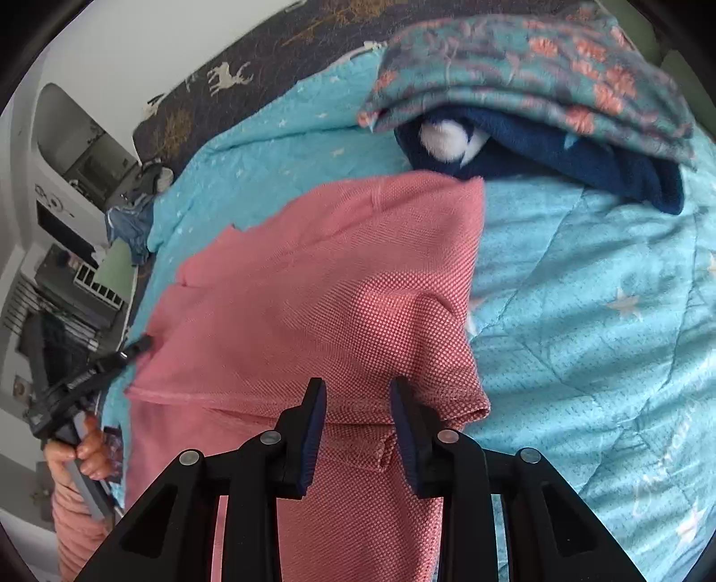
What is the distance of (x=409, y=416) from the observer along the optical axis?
87mm

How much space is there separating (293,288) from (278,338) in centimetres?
3.4

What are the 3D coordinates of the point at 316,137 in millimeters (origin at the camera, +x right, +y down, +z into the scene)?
(-90, -361, 475)

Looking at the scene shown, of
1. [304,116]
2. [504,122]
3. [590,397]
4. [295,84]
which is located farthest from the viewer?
[295,84]

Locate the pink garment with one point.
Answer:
(321, 287)

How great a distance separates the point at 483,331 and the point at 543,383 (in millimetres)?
38

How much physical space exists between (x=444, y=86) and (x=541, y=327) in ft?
0.407

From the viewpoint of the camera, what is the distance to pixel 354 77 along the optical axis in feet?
1.419

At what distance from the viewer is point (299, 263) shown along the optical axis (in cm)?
18.8

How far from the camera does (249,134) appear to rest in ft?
1.908

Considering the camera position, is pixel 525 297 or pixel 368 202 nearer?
pixel 525 297

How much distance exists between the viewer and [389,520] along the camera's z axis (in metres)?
0.090

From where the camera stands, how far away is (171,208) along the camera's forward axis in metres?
0.774

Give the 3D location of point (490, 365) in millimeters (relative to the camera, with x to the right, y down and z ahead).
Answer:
(57, 22, 111)

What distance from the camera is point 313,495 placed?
0.110 metres

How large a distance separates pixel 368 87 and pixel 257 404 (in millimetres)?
587

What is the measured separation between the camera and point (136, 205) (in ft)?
2.686

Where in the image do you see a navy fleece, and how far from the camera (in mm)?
(559,165), 111 mm

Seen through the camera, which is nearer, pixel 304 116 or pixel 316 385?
pixel 316 385

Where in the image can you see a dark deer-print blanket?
[215,89]
